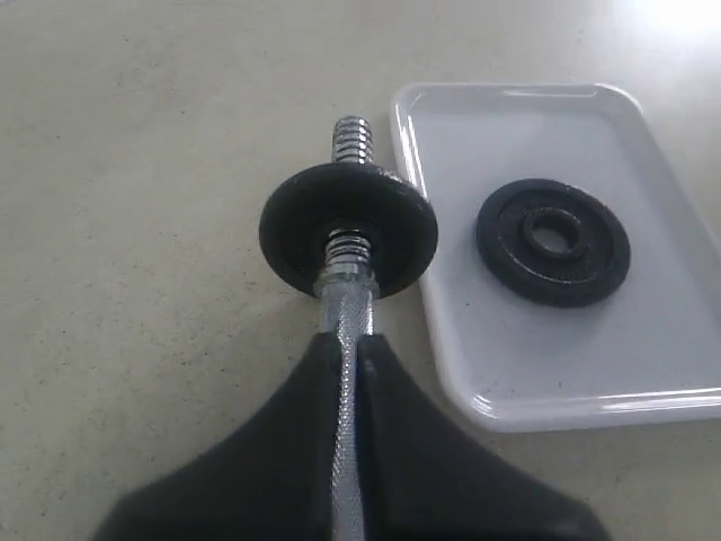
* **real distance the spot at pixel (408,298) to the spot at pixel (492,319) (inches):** 2
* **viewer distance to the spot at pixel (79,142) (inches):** 15
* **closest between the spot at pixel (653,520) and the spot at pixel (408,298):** spot at pixel (653,520)
